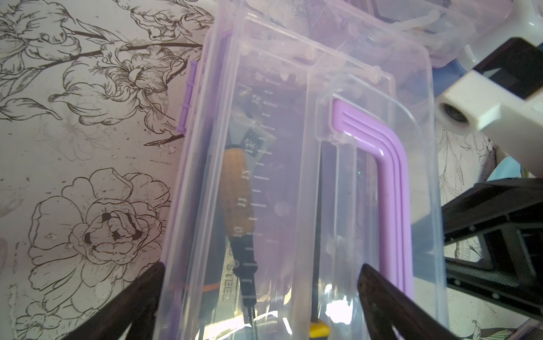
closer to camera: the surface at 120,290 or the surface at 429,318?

the surface at 429,318

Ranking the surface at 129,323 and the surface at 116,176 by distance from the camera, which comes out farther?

the surface at 116,176

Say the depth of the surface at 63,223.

15.4 cm

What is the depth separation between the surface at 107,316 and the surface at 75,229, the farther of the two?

9.2 cm

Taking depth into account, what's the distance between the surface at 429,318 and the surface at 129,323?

10.5 cm

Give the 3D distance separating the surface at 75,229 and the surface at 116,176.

4.9 cm

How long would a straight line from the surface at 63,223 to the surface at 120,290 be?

6.8 cm

